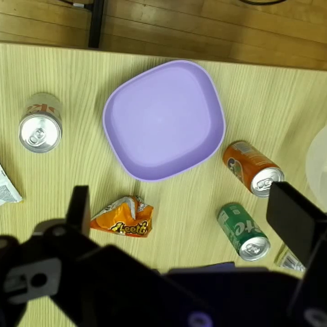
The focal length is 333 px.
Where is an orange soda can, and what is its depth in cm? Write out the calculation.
Pixel: (248, 164)
Endpoints: (239, 179), (264, 155)
Apparent size = √((264 - 239)² + (179 - 155)²) = 35 px
Actual size ≈ 5.2 cm
Depth = focal length × actual size / apparent size = 333 × 5.2 / 35 = 49.5 cm
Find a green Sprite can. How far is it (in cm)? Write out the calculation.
Pixel: (242, 231)
Endpoints: (223, 205), (261, 257)
Apparent size = √((261 - 223)² + (257 - 205)²) = 64 px
Actual size ≈ 11.2 cm
Depth = focal length × actual size / apparent size = 333 × 11.2 / 64 = 58.3 cm
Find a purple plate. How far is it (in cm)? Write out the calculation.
Pixel: (164, 120)
Endpoints: (111, 146), (218, 96)
Apparent size = √((218 - 111)² + (146 - 96)²) = 118 px
Actual size ≈ 18.5 cm
Depth = focal length × actual size / apparent size = 333 × 18.5 / 118 = 52.2 cm
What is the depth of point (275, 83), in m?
0.54
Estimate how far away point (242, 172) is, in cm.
52.5
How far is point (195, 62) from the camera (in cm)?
51.4
